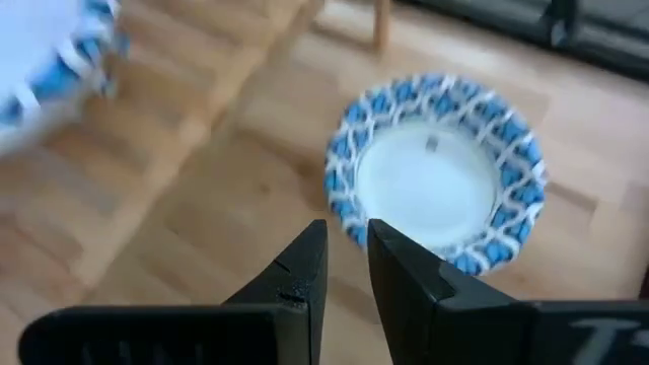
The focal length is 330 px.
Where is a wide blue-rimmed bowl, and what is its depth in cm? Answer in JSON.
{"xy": [431, 97], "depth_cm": 30.6}
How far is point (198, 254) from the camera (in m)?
0.331
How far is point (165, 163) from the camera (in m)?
0.369
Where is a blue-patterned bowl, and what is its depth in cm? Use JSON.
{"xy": [431, 118], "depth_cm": 31.6}
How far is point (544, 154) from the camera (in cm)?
31.4
